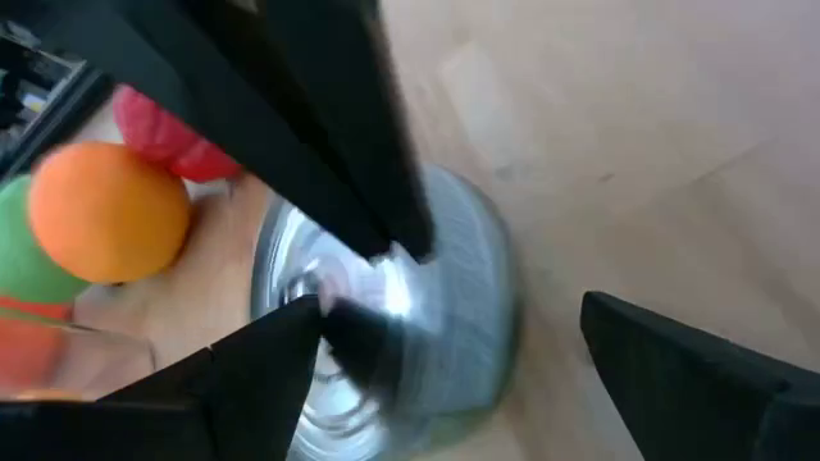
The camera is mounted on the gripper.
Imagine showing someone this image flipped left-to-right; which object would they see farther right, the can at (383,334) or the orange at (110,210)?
The orange.
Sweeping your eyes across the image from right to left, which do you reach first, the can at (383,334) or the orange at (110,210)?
The can.
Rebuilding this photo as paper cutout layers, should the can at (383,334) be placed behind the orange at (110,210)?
No.
